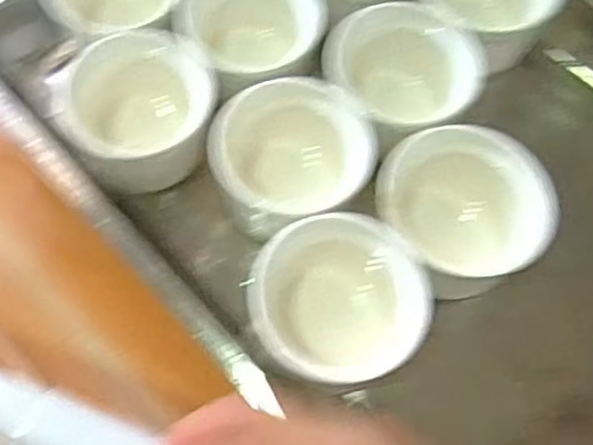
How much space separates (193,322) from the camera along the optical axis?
1.437 feet

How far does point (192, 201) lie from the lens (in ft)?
1.668

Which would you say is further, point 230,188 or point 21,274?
point 21,274

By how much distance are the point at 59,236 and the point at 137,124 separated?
0.116 meters

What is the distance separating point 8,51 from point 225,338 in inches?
10.93

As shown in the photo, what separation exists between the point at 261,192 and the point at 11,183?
0.209 meters

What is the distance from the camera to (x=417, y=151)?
1.501 ft

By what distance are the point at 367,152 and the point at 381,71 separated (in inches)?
4.96

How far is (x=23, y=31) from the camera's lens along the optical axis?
0.521 m

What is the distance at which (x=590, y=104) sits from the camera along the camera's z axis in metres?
0.559

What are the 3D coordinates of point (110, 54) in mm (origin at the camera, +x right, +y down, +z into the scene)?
(-132, -118, 485)

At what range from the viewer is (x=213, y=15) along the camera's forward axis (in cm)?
52.1

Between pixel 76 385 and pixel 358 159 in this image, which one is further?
pixel 76 385

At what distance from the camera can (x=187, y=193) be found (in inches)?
20.08

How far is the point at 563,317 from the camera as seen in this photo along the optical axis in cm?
48.7

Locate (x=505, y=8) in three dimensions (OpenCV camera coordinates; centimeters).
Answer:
(15.6, -16.2, 54.4)

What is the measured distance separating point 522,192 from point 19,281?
371mm

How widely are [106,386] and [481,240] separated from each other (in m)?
0.292

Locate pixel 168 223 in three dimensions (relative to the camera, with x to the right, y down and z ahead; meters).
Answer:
(-0.091, 0.000, 0.497)

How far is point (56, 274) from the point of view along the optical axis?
0.548 metres
